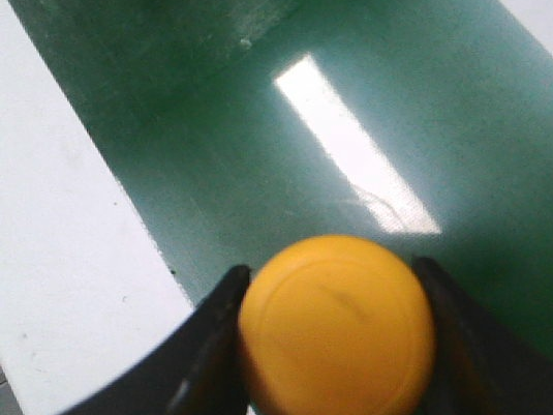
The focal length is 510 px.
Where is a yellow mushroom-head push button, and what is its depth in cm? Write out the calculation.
Pixel: (336, 324)
Edges: (240, 329), (433, 329)
Span in pixels = 433 - 240 = 193 px
Real span ≈ 3.4 cm
Distance = focal length × real span / span in pixels = 510 × 3.4 / 193 = 9.0 cm
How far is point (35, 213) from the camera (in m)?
0.27
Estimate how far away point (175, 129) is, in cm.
18.9
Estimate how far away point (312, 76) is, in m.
0.18
